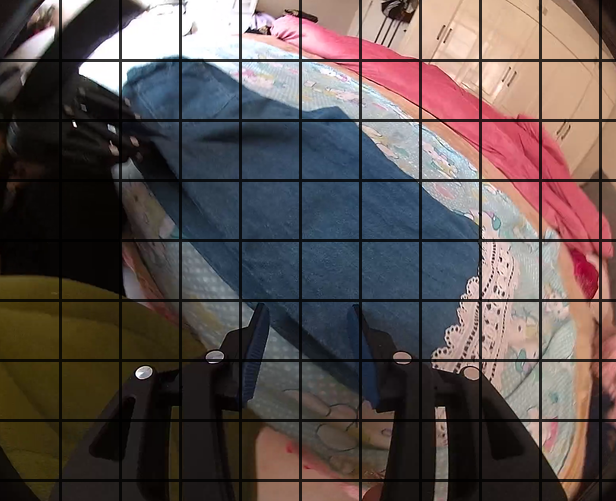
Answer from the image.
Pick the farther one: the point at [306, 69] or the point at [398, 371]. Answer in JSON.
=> {"answer": "point at [306, 69]"}
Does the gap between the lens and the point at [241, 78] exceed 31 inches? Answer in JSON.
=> {"answer": false}
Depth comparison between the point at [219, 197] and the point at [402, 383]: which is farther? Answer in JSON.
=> {"answer": "point at [219, 197]"}
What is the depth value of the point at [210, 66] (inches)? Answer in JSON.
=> {"answer_in": 9.2}
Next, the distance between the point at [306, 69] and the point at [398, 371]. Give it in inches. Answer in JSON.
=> {"answer_in": 25.6}
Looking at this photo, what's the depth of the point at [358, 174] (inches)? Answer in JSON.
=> {"answer_in": 7.6}
